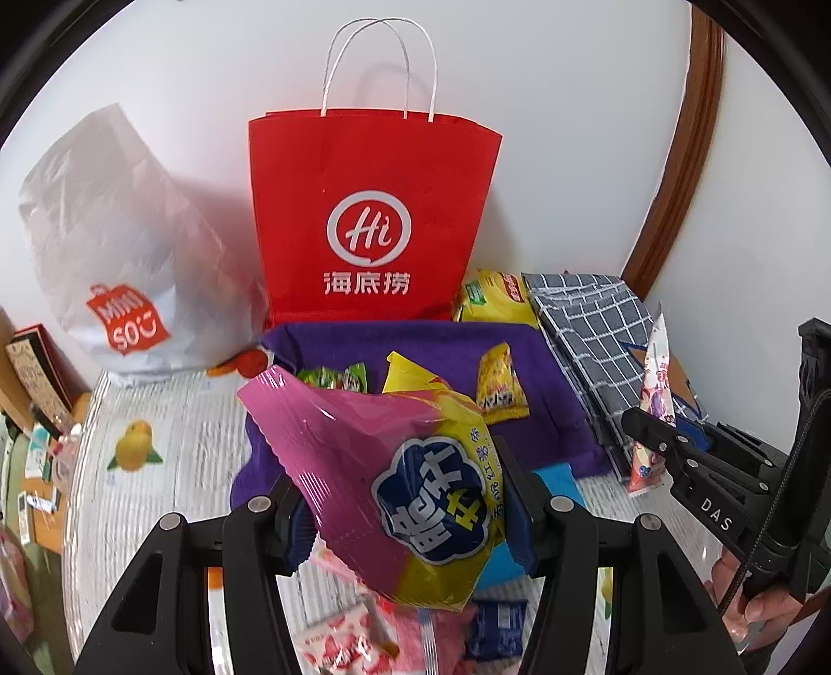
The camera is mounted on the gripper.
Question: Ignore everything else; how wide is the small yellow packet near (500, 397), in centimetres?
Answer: 4.9

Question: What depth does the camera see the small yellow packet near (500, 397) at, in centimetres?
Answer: 33.4

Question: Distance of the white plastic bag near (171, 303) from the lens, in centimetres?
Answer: 24.1

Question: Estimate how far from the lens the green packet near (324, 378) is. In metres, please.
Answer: 0.287

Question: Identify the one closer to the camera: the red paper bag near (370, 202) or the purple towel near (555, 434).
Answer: red paper bag

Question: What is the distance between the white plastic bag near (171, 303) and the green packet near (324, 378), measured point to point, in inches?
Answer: 6.8

